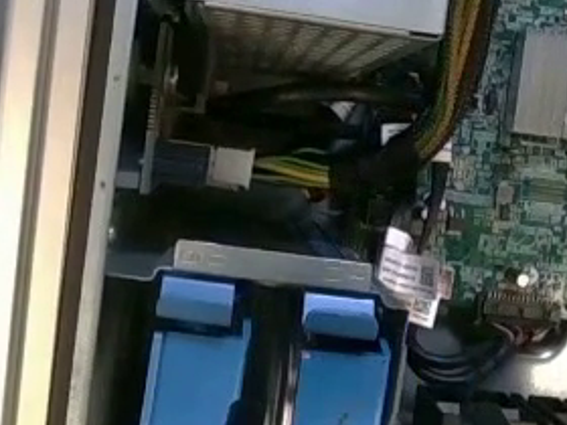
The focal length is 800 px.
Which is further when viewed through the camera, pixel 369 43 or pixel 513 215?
pixel 513 215

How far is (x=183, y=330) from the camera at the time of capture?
18.1cm

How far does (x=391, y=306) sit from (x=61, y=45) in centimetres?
20.3

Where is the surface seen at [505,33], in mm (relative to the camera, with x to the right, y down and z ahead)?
(89, -72, 315)

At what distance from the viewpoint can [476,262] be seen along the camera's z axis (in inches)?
12.75

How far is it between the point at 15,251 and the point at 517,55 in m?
0.22

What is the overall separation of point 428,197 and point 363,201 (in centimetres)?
2.5

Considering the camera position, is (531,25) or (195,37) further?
(531,25)

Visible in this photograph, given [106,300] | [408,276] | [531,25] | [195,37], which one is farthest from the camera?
[531,25]

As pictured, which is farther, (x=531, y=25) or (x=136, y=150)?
(x=531, y=25)

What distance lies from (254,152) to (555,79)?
141 millimetres

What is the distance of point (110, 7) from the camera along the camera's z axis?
0.16 meters

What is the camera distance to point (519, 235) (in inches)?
12.73

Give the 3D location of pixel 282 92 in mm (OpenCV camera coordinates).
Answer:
(0, -36, 234)

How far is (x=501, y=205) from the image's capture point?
12.65 inches

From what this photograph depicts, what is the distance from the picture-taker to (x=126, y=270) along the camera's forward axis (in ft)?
0.59

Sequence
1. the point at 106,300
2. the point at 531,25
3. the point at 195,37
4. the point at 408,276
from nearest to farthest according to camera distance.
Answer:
the point at 106,300 < the point at 195,37 < the point at 408,276 < the point at 531,25

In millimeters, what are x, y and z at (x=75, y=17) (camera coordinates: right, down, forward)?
(-85, -80, 324)

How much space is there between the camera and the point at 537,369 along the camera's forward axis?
341 millimetres

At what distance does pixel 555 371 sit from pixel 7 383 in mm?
232

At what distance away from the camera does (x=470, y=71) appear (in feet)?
0.78

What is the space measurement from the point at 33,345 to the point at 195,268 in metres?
0.18

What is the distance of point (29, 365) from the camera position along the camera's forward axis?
0.34 meters
